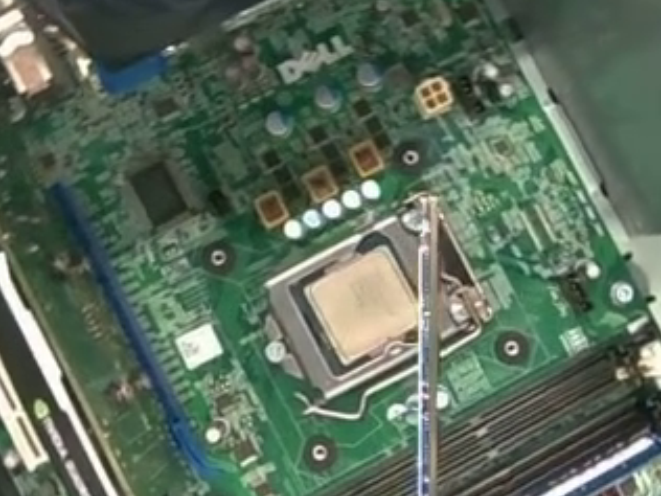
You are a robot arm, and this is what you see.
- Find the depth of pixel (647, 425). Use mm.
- Approx. 273 millimeters.
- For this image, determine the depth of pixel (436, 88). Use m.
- Approx. 0.286 meters.
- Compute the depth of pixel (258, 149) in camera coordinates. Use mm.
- Approx. 290 millimeters.
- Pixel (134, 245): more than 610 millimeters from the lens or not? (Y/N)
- N.
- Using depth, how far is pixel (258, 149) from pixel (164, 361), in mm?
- Approx. 79 millimeters.
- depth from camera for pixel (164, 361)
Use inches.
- Approx. 11.3 inches.
